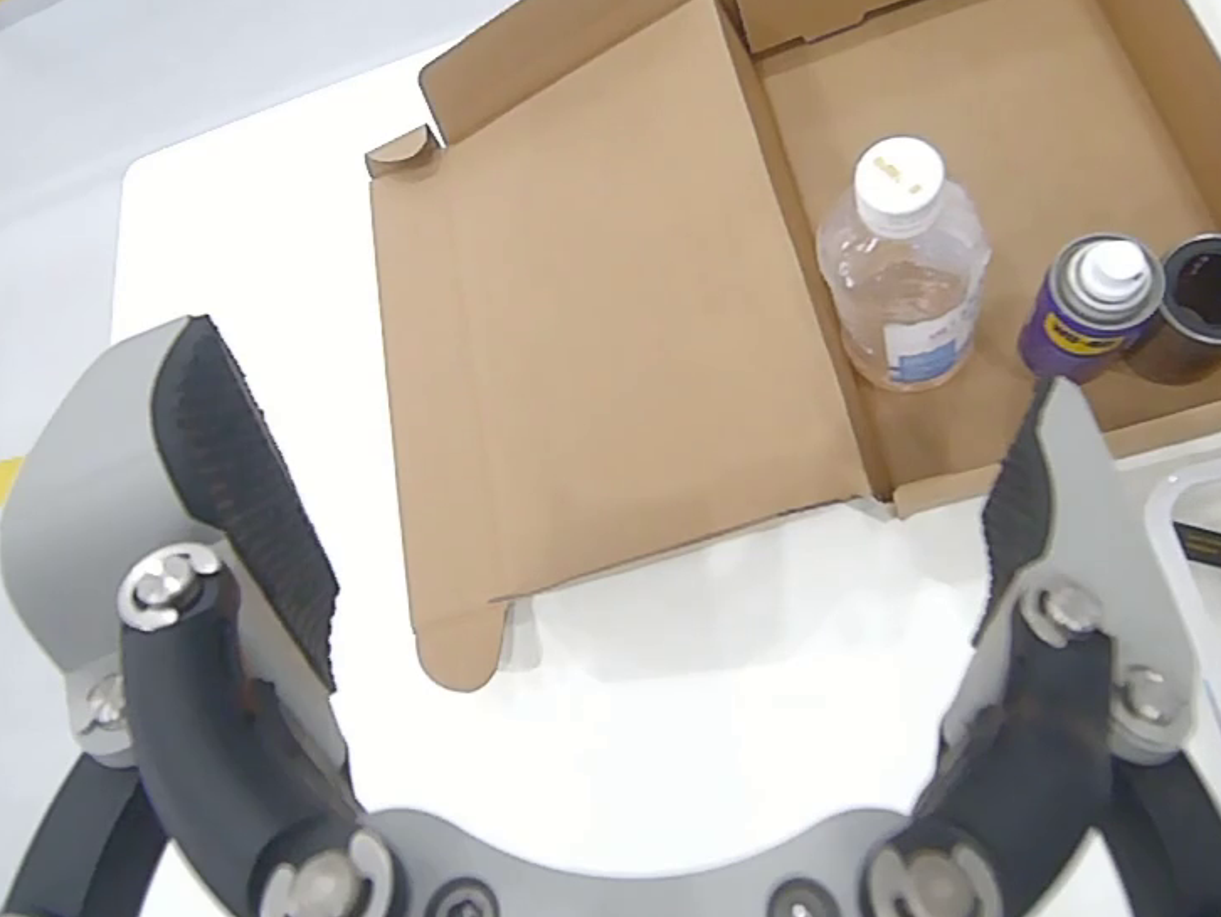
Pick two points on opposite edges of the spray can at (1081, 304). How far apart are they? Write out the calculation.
Actual span ≈ 4.3 cm
Opposite edges: (1042, 288), (1144, 332)
Apparent span = √((1144 - 1042)² + (332 - 288)²) = 111 px
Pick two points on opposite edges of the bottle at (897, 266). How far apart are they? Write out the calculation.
Actual span ≈ 6.1 cm
Opposite edges: (832, 288), (984, 239)
Apparent span = √((984 - 832)² + (288 - 239)²) = 160 px
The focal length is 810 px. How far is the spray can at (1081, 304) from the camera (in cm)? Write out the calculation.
Distance = focal length · actual span / apparent span = 810 · 4.3 / 111 = 31.4 cm
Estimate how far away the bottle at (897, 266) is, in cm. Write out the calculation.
Distance = focal length · actual span / apparent span = 810 · 6.1 / 160 = 30.9 cm
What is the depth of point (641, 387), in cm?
43.0
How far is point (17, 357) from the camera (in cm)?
176.4
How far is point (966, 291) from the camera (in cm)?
32.1
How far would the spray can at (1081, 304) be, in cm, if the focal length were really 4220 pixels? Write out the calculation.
Distance = focal length · actual span / apparent span = 4220 · 4.3 / 111 = 163.5 cm
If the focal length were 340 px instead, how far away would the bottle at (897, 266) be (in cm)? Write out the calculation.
Distance = focal length · actual span / apparent span = 340 · 6.1 / 160 = 13.0 cm
